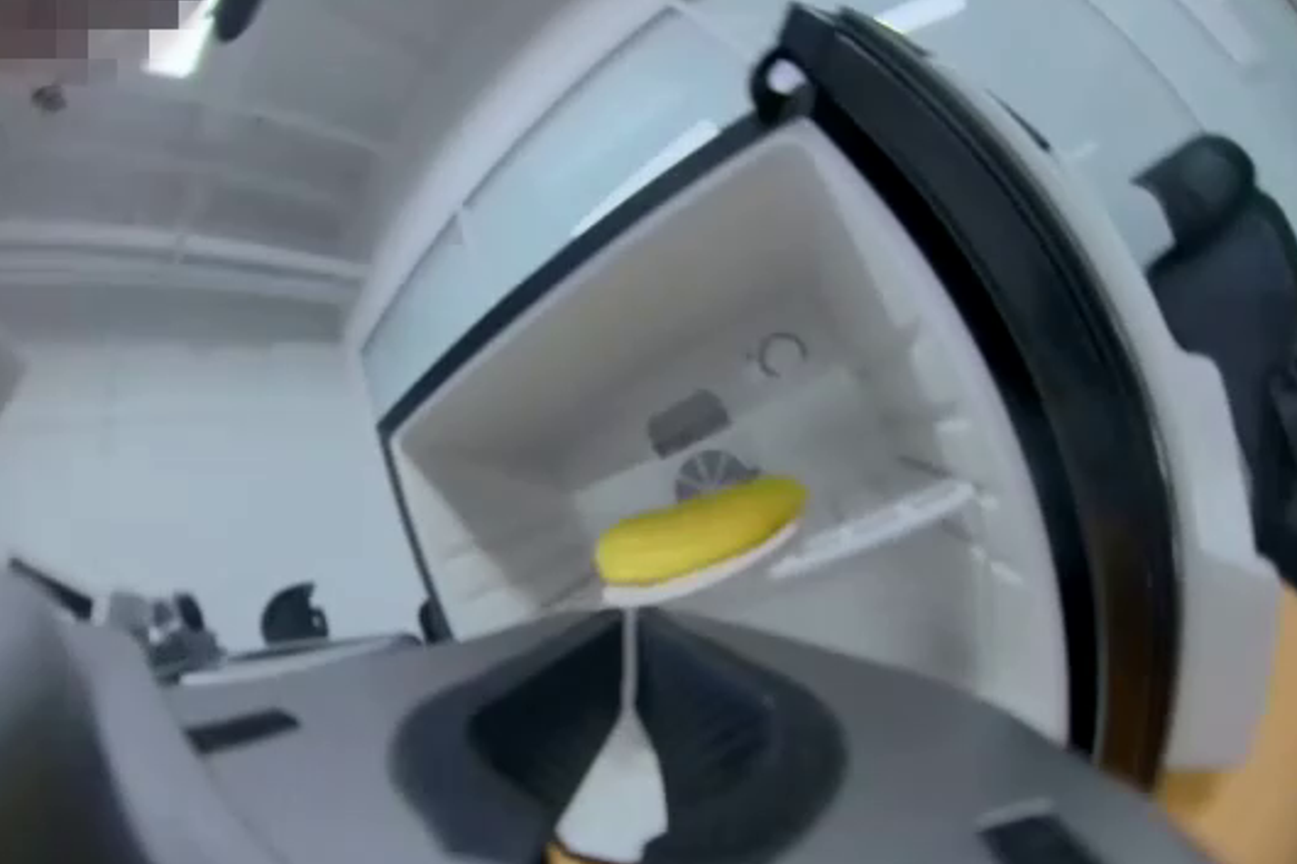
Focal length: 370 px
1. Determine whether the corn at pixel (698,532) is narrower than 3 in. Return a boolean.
True
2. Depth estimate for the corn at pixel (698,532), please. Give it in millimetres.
The camera is 228 mm from the corn at pixel (698,532).
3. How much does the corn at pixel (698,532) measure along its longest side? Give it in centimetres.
I'd put the corn at pixel (698,532) at 14.6 cm.
